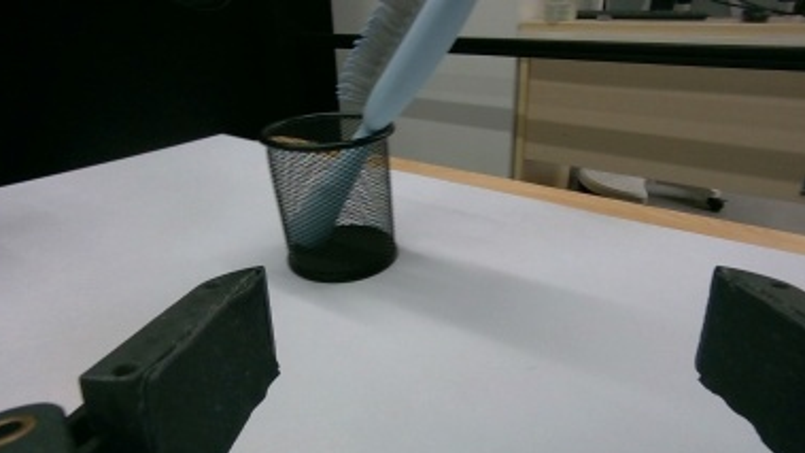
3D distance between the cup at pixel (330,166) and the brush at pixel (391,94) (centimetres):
5.7
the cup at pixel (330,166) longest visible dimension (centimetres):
12.6
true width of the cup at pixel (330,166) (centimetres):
7.4
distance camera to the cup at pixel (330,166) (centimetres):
28.0
